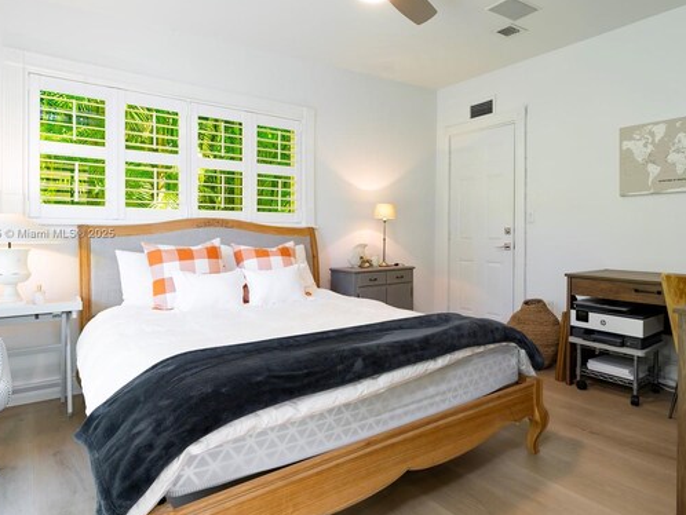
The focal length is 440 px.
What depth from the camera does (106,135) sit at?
3.38 metres

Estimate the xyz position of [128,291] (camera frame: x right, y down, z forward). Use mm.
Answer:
(-1443, 222, 3150)

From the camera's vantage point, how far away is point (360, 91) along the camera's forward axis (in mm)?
4461

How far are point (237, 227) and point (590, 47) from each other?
3.34 metres

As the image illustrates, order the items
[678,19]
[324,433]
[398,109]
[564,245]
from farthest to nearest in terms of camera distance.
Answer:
[398,109]
[564,245]
[678,19]
[324,433]

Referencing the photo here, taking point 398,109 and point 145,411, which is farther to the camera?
point 398,109

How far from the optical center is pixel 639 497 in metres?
1.86

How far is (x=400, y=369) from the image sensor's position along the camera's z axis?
176 cm

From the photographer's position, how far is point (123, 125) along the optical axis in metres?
3.42

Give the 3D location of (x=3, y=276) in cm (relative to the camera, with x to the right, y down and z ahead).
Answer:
(-203, 10, 285)

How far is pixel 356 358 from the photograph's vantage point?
1678 millimetres

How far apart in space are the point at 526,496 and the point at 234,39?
3.79 metres

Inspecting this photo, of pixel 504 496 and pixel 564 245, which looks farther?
pixel 564 245

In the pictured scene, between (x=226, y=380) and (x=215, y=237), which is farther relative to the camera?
(x=215, y=237)

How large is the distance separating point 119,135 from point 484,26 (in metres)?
2.92

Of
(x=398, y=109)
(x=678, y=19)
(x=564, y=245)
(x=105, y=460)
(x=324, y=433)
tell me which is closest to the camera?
(x=105, y=460)

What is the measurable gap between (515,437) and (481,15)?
2.88m

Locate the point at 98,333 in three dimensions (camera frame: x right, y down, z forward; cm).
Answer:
(-131, 41, 252)

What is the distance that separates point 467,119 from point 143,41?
3.11 m

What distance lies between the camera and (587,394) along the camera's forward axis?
304cm

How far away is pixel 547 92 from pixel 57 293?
427 cm

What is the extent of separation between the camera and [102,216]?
339 centimetres

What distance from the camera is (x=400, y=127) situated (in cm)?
474
